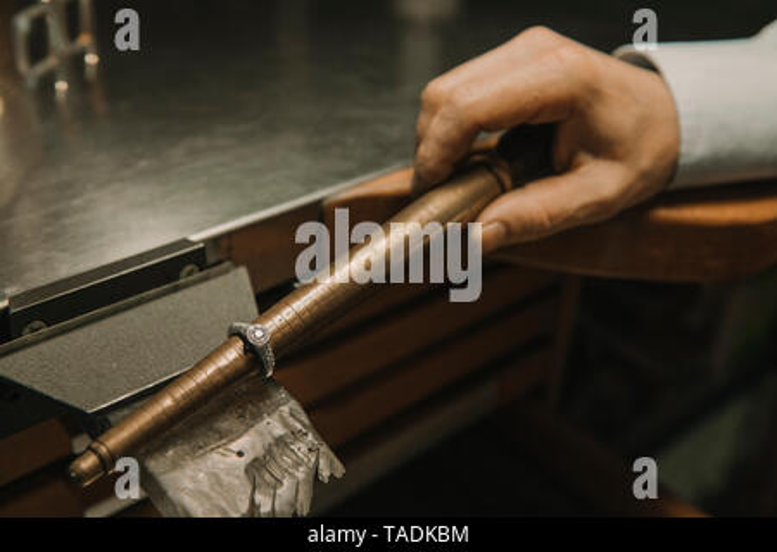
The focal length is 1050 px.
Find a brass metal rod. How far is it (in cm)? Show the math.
Pixel: (318, 297)
Edge pixels: (73, 476), (546, 135)
Size in pixels = √((546 − 73)² + (476 − 135)²) = 583 px
Actual size ≈ 27.0 cm
Distance from the camera = focal length × actual size ÷ size in pixels = 1050 × 27.0 ÷ 583 = 48.6 cm
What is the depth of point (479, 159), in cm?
56.3
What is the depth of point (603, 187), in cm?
55.3
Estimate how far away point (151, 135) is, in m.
0.676
